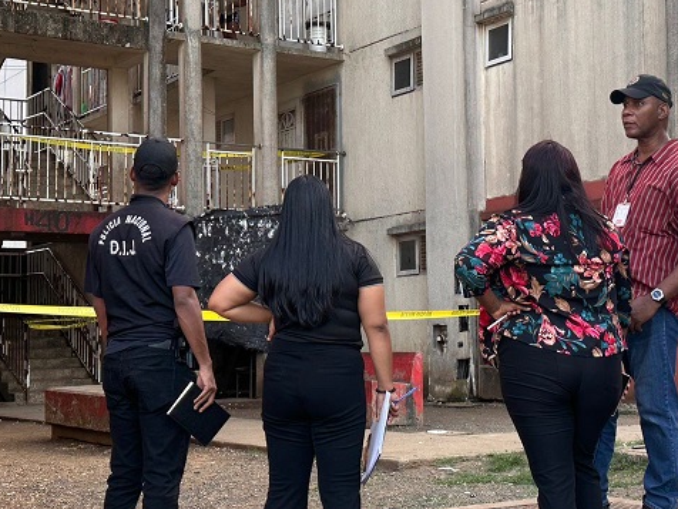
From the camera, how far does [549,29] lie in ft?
54.7

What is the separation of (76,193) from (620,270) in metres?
14.5

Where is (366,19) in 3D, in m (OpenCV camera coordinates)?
(0.44, -3.76, 20.61)

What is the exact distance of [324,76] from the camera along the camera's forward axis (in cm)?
2164

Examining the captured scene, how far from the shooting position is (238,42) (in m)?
19.7

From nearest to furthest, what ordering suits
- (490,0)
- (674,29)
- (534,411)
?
(534,411), (674,29), (490,0)

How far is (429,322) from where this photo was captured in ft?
62.2

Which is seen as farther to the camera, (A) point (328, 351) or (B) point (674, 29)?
(B) point (674, 29)

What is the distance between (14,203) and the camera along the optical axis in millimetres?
17834

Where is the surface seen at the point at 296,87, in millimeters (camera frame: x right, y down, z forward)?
(-723, -2869, 22298)

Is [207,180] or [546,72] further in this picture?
[207,180]

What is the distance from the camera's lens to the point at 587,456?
488 cm

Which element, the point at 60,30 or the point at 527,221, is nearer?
the point at 527,221

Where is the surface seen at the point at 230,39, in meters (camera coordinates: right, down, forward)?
(-1.66, -3.27, 19.73)

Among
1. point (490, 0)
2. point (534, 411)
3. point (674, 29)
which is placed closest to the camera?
point (534, 411)

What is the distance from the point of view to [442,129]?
18426mm

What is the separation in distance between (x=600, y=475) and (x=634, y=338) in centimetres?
62

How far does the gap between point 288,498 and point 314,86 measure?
17472 millimetres

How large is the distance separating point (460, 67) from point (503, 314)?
13522 millimetres

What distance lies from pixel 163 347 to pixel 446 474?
458 centimetres

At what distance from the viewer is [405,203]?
64.6 feet

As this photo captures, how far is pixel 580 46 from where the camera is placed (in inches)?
637

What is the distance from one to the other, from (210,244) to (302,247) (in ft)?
41.0
